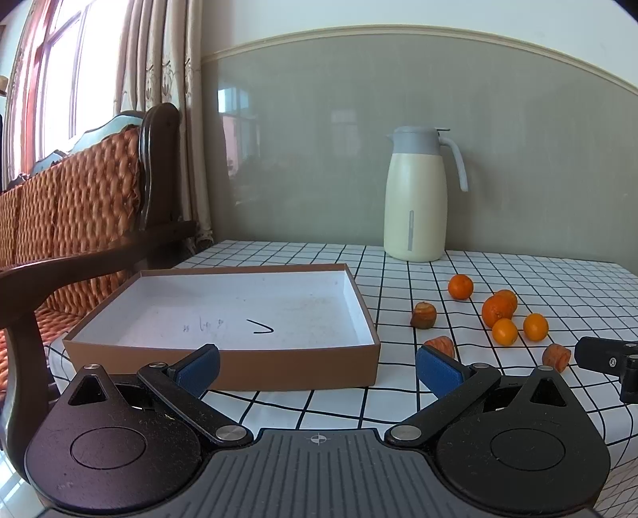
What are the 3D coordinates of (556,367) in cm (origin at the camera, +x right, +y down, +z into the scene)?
(24.2, 9.4, 22.3)

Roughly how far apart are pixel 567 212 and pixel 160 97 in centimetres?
115.9

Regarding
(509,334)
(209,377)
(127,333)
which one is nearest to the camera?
(209,377)

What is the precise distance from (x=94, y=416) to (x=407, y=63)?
786mm

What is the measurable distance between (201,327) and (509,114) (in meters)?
0.776

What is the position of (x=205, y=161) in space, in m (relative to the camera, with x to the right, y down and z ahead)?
(-0.324, -0.323, 0.758)

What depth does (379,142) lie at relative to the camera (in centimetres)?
64.1

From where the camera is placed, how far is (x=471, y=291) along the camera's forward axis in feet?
1.315

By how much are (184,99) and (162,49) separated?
0.211 m

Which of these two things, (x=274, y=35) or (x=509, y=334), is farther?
(x=274, y=35)

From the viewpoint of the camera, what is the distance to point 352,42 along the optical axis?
0.565 meters

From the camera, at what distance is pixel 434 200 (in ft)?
1.758

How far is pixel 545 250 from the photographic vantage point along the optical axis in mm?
609

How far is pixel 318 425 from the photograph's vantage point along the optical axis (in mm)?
214

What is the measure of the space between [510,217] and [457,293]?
381 millimetres

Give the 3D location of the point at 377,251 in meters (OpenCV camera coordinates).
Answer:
(0.129, -0.054, 0.651)

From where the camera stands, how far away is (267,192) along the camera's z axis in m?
0.747

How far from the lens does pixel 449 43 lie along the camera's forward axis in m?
0.506

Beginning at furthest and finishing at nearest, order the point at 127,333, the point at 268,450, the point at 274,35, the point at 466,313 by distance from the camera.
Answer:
1. the point at 274,35
2. the point at 466,313
3. the point at 127,333
4. the point at 268,450

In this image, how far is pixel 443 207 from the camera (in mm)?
554

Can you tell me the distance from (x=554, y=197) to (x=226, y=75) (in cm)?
92.9

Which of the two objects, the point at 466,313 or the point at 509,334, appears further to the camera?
the point at 466,313

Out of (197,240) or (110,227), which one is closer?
(110,227)
